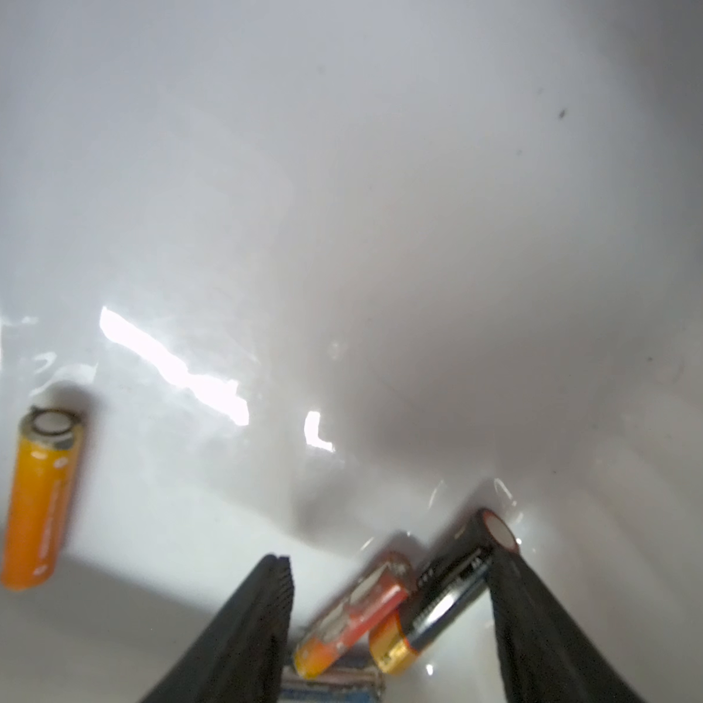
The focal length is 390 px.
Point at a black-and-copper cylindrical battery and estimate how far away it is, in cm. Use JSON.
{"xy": [453, 577], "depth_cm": 10.6}
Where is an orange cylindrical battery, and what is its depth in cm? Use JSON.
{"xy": [51, 430], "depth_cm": 8.4}
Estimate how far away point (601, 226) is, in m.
0.08
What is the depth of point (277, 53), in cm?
6.3
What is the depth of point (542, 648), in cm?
6.6
